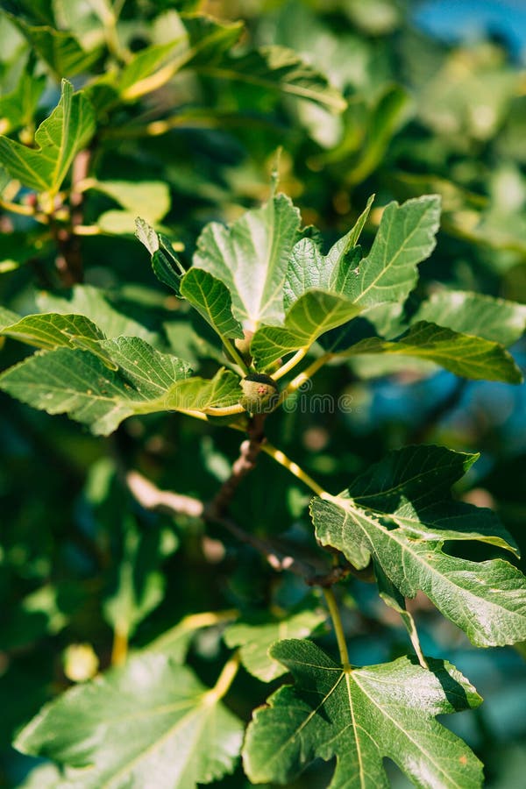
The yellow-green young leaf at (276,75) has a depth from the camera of 0.871 meters.
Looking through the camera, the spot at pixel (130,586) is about 0.959 meters away.
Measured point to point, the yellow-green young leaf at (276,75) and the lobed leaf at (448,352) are 0.293 meters apart.
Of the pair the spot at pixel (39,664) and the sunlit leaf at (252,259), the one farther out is the spot at pixel (39,664).
